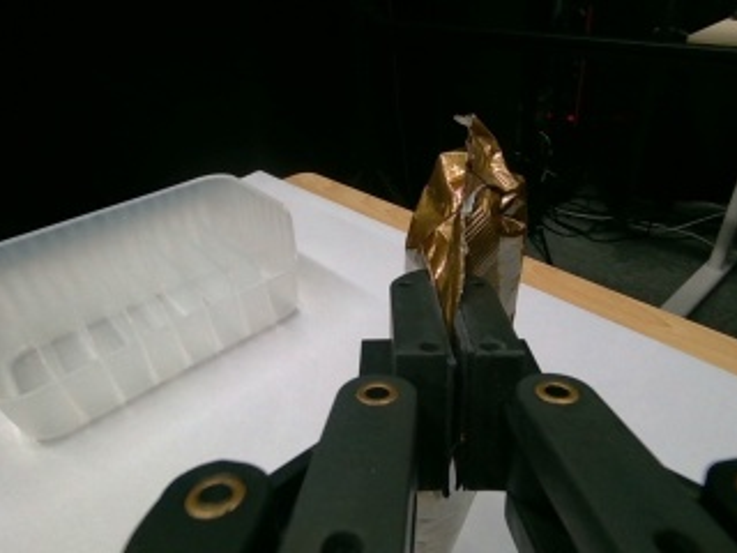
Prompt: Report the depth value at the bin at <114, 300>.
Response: ~45.8 cm

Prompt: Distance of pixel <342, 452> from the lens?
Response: ~5.9 cm

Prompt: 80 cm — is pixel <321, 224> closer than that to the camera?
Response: yep

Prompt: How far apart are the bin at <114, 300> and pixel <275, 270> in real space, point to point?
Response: ~14.5 cm

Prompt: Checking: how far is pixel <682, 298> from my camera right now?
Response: ~143.4 cm

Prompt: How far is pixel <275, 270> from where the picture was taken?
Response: ~46.1 cm

